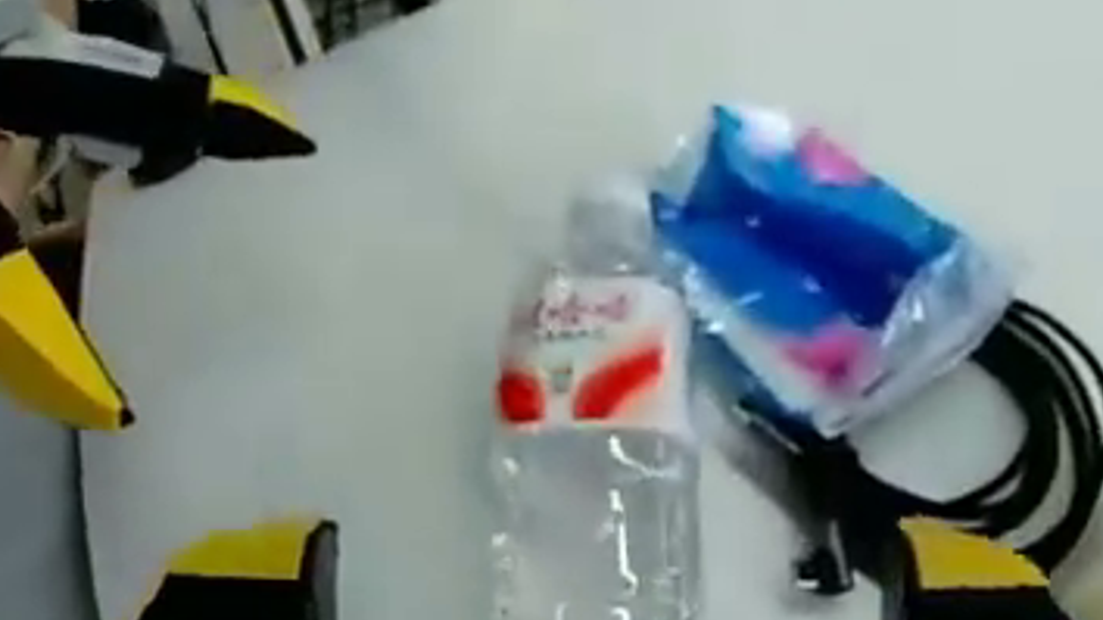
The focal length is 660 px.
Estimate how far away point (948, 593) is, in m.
0.074
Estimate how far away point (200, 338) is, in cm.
26.5
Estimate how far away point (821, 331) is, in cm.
19.6
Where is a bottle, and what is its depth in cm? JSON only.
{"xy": [596, 447], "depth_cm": 14.4}
